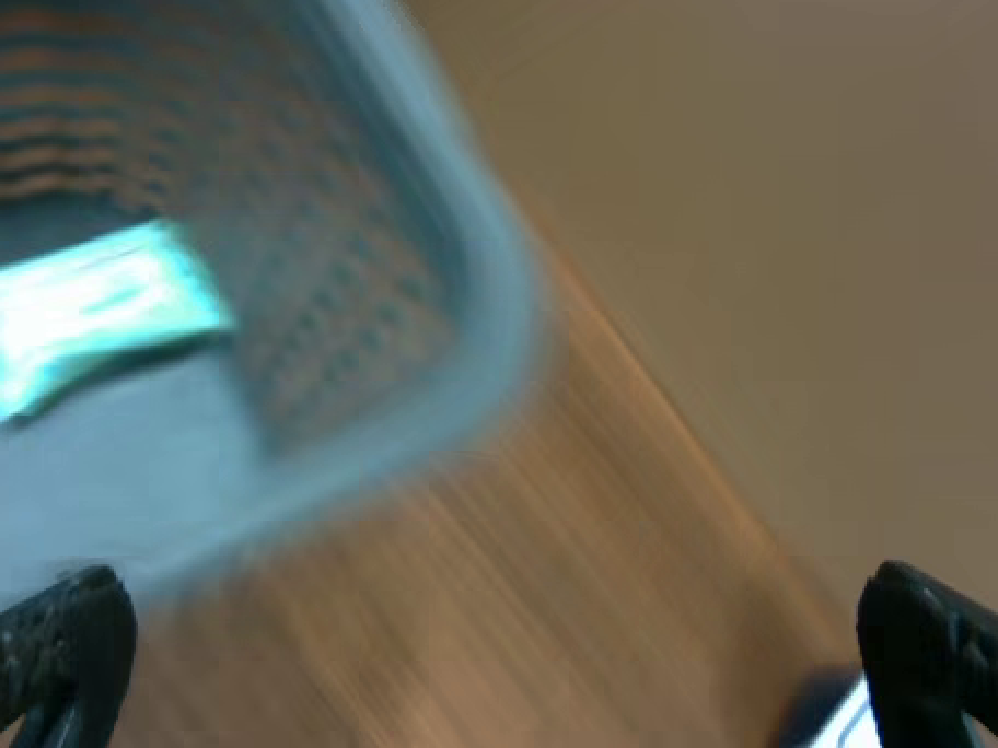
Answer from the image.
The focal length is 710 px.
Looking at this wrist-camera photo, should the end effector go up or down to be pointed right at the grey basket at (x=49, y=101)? Up
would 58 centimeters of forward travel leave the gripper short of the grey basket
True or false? False
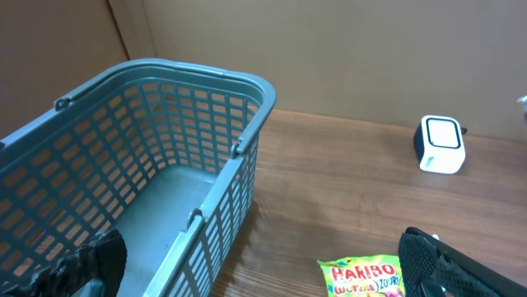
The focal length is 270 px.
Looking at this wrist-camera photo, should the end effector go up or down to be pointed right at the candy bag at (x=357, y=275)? Down
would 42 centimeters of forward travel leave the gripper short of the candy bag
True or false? False
